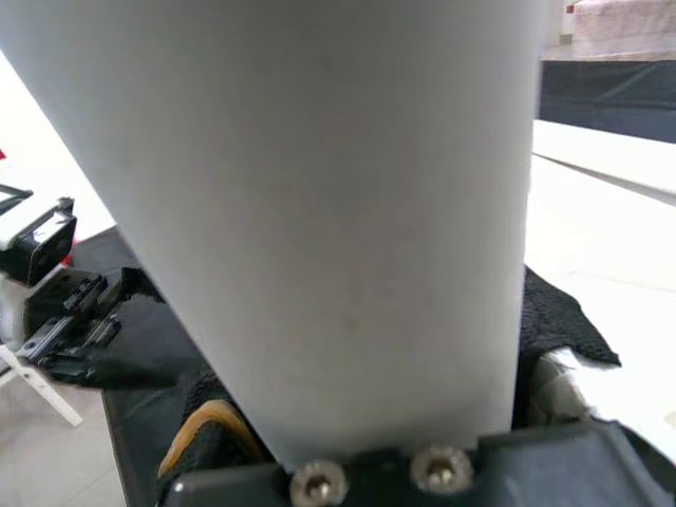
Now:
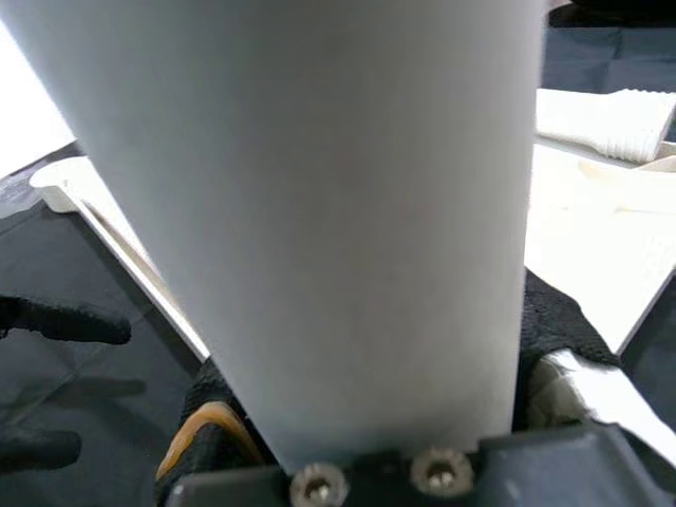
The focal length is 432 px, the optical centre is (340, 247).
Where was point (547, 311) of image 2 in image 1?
on the gripper
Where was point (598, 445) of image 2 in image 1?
on the gripper
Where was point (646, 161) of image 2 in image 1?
out of view
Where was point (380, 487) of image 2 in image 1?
on the gripper
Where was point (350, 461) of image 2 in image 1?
on the gripper
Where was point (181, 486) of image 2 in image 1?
on the gripper
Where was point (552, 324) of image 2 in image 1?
on the gripper
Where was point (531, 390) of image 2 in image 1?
on the gripper
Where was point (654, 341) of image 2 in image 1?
out of view
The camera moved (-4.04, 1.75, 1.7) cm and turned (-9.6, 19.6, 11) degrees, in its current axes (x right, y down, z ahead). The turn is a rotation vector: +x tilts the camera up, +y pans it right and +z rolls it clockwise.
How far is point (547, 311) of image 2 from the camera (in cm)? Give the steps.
In image 1: it moves with the camera, so can't triangulate
Depth by eye ≈ 6.9 cm
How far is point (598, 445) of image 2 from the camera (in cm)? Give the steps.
In image 1: it moves with the camera, so can't triangulate
Depth by eye ≈ 5.8 cm
